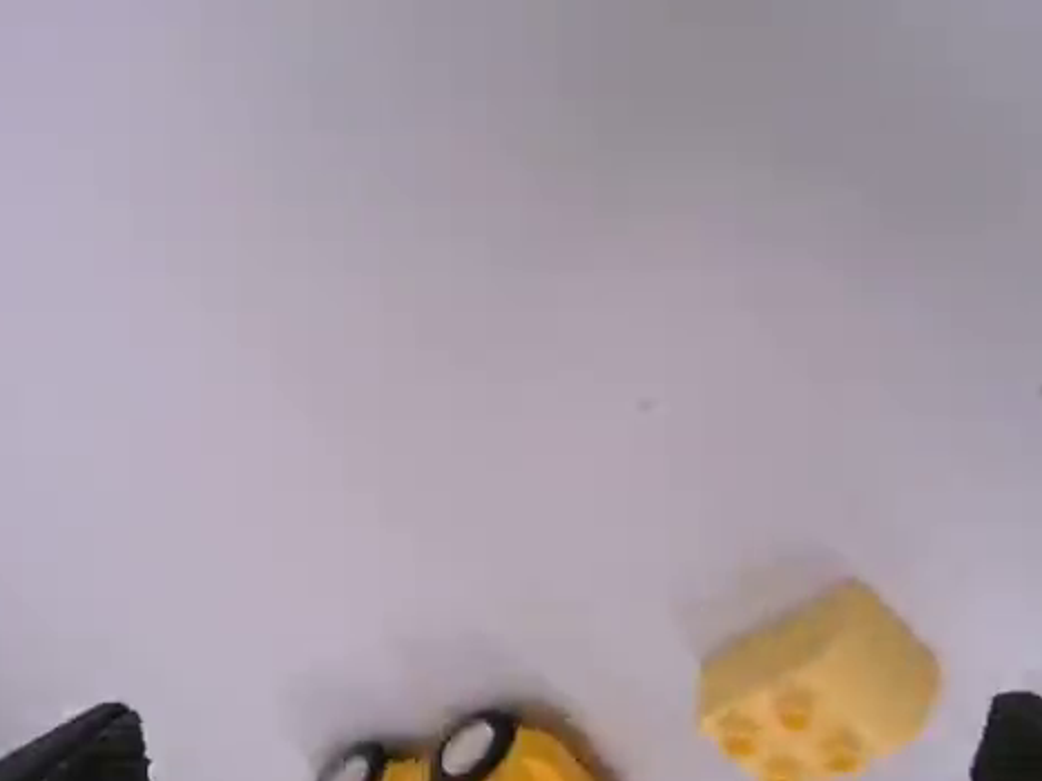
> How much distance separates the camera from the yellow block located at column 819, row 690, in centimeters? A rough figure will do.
about 19 centimeters
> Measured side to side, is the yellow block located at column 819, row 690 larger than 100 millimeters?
no
